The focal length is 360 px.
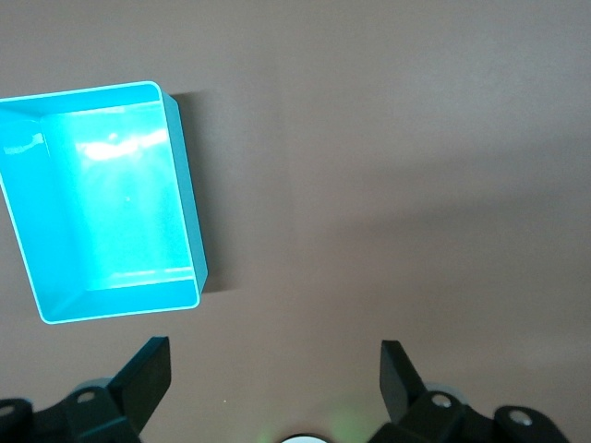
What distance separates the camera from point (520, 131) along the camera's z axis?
583mm

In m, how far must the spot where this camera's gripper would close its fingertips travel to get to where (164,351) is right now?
0.049

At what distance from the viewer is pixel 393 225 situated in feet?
2.009

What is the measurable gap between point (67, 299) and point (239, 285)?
0.917 ft

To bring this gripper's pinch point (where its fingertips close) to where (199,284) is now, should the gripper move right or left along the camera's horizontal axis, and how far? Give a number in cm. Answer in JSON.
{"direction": "left", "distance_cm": 14.4}

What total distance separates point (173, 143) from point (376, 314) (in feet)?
1.461

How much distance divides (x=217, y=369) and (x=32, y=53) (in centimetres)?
60.2

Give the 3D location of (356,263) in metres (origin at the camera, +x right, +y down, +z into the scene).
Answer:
(0.102, 0.066, 0.625)

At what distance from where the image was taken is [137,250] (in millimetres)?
612

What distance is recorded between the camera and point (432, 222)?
0.613m

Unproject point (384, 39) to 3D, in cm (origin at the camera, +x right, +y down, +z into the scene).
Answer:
(13.3, -28.8, 54.8)

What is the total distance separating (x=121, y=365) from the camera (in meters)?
0.658

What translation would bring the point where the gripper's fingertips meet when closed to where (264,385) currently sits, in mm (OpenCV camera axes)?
(-54, 240, 509)

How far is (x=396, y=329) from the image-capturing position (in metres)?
0.655

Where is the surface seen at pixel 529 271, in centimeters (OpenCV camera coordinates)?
(41.4, 8.3, 63.6)

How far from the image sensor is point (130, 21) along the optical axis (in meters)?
0.535

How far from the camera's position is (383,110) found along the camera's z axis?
571mm

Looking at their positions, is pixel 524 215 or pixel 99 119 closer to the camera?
pixel 99 119

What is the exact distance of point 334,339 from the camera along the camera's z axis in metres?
0.656

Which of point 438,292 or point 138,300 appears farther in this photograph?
point 438,292

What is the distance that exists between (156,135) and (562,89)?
65.6 cm

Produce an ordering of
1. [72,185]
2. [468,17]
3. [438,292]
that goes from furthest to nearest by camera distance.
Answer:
1. [438,292]
2. [72,185]
3. [468,17]

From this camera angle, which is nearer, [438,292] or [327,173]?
[327,173]

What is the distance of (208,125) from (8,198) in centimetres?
29.9

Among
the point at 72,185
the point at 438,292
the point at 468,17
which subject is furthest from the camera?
the point at 438,292

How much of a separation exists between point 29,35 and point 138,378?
0.640 metres

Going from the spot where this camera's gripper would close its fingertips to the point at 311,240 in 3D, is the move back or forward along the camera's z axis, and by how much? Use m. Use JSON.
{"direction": "forward", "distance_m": 0.450}
